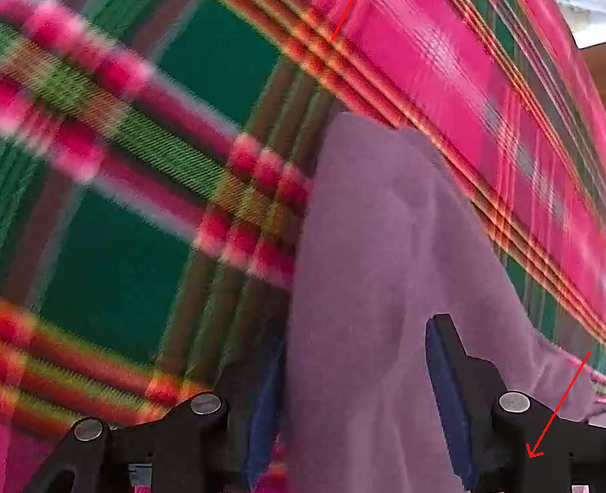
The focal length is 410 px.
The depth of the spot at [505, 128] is 24.9 cm.
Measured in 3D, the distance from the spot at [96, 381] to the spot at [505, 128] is 27.5 cm.
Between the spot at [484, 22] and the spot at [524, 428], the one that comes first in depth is the spot at [524, 428].
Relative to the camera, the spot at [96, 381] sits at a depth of 9.6 cm.
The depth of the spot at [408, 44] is 18.4 cm.
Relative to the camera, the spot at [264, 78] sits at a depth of 13.3 cm.
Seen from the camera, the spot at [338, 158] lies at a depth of 13.7 cm.
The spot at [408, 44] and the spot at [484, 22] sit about 12.0 cm from each other.
